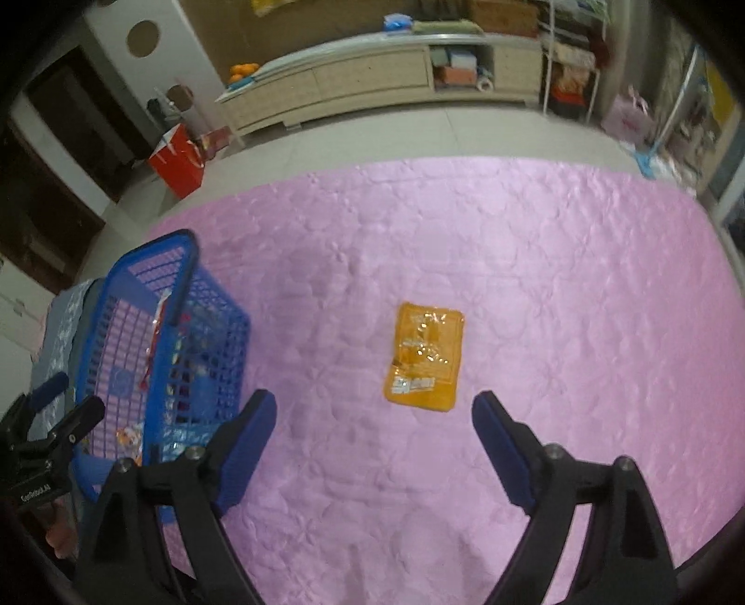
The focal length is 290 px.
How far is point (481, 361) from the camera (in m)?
0.22
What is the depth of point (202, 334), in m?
0.22
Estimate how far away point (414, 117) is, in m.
1.10
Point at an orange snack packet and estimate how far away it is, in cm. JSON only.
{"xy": [423, 358], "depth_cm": 23.1}
